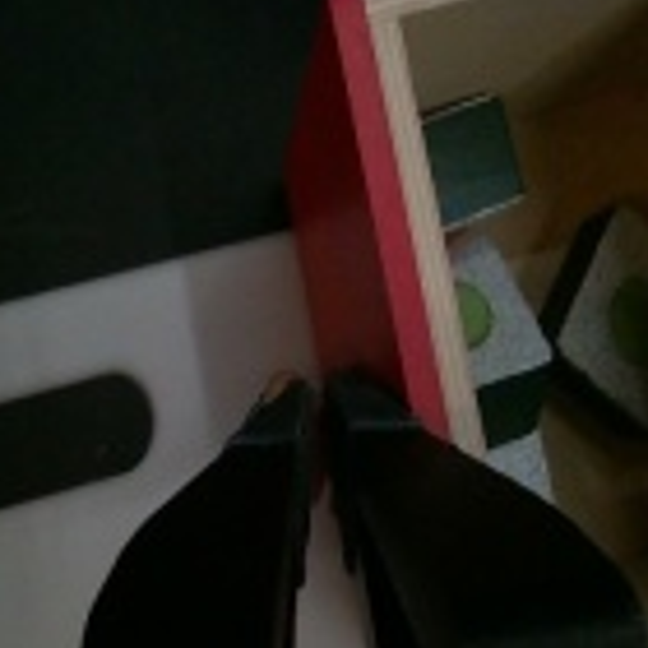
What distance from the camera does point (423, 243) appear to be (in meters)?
0.12

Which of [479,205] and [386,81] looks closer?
[386,81]

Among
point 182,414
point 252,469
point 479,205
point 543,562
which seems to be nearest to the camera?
point 543,562

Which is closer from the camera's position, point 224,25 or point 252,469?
point 252,469

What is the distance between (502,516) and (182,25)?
0.16 metres

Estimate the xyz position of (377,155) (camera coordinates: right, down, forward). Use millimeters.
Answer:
(9, -21, 122)

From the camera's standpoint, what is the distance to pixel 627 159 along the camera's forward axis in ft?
0.69

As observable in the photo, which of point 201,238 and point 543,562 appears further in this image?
point 201,238

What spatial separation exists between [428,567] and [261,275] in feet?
0.44

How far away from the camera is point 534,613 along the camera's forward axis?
7.4cm

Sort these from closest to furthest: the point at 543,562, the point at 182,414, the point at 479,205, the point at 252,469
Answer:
1. the point at 543,562
2. the point at 252,469
3. the point at 479,205
4. the point at 182,414

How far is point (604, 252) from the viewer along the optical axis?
7.58 inches

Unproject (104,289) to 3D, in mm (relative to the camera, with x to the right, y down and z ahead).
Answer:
(-62, -7, 202)

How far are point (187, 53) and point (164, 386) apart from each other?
0.245 feet

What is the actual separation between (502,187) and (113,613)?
123mm

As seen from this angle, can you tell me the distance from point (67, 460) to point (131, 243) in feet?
0.16

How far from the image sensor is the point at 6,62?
0.20m

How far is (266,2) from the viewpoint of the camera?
0.22m

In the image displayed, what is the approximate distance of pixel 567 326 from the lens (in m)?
0.19

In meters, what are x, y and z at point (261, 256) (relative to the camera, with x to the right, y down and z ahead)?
(-0.018, -0.015, 0.210)

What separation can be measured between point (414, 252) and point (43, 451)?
0.12 metres

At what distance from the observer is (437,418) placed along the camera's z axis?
4.67 inches

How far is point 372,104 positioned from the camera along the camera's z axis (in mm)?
123
